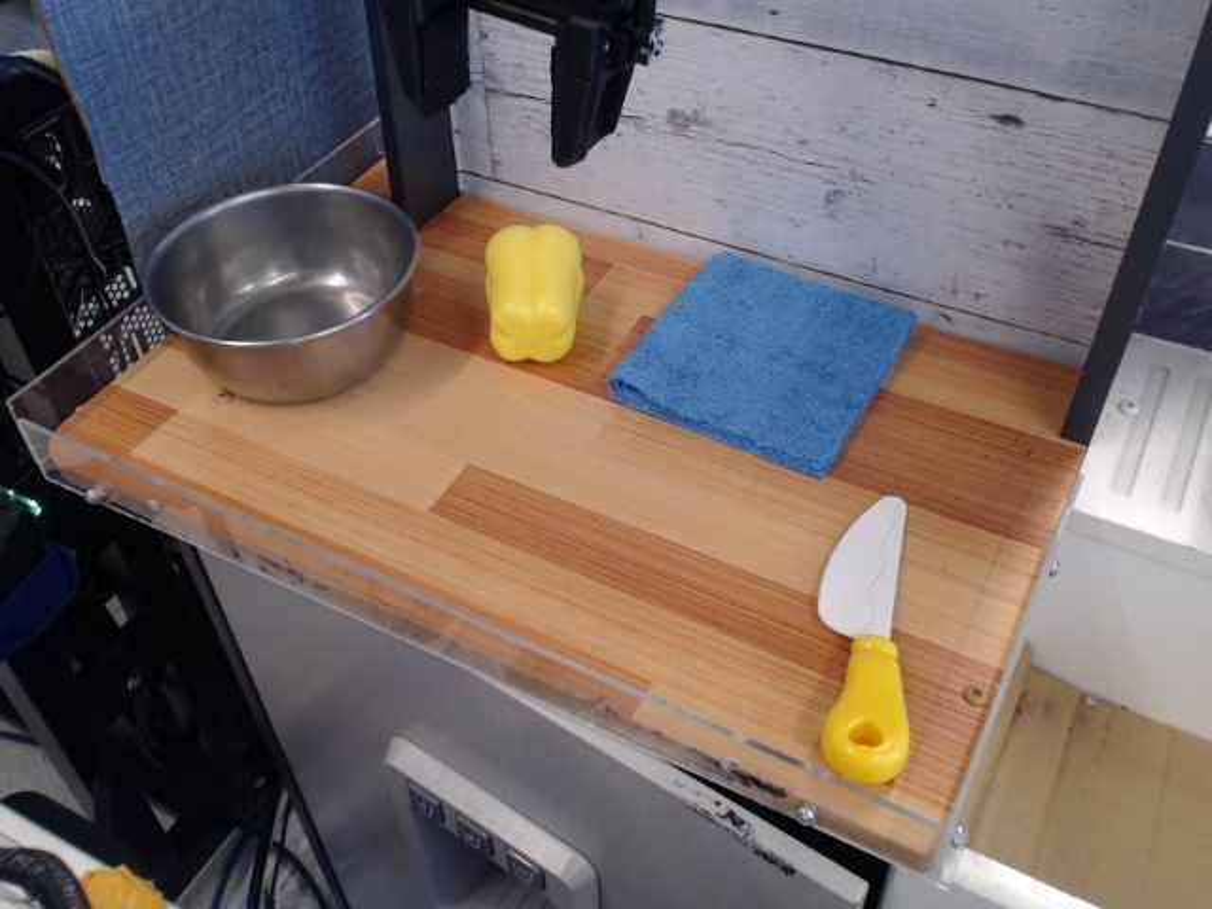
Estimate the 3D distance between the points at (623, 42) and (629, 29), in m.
0.005
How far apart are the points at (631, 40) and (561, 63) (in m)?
0.022
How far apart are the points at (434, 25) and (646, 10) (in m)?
0.079
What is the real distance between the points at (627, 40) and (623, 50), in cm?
0.3
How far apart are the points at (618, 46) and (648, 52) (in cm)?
0.9
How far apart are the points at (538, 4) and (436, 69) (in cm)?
5.2
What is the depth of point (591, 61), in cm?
33.0
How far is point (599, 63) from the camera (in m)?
0.331
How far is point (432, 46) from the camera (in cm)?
36.9
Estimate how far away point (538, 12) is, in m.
0.340
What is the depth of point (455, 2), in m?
0.354
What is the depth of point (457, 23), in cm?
37.6
